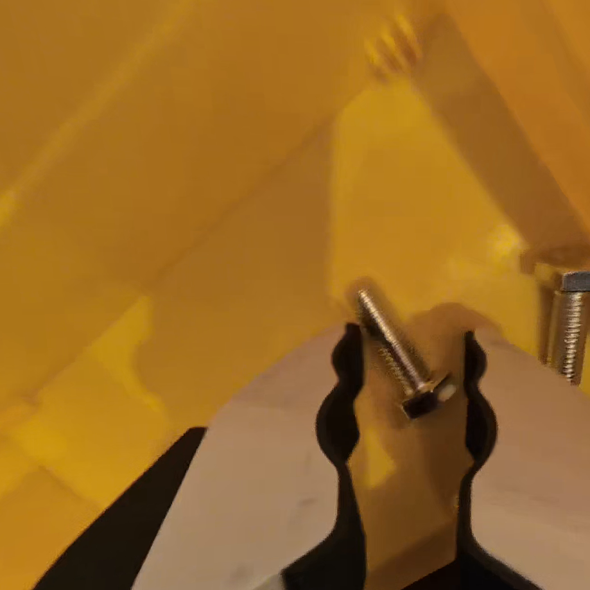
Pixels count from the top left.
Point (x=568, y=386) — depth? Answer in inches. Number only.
3.6
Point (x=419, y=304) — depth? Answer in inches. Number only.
5.6
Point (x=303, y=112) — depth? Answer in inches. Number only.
4.7
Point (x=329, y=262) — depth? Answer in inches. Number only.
5.7
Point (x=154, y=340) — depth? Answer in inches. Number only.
6.6
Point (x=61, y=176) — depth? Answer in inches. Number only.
3.2
